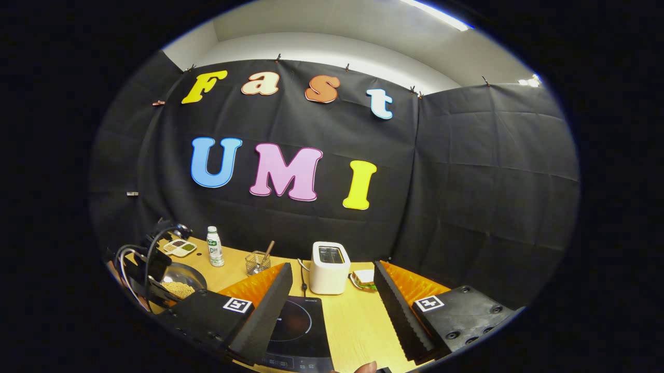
Depth difference? the point at column 413, row 163 vs. the point at column 271, row 166. Answer in centimetres. Digits only.
17
I need to know: is the point at column 337, row 310 nearer the camera than the point at column 363, row 227 is? (yes/no)
Yes
What is the distance between the camera and the point at column 293, row 200? Answer in centimetres. Digits only.
91
Looking at this photo, what's the depth of the point at column 418, row 246? Answer in centimetres. Digits only.
88
Work out how far the point at column 276, row 221 is from the camera's viewpoint. Answer in centimetres. Digits only.
90
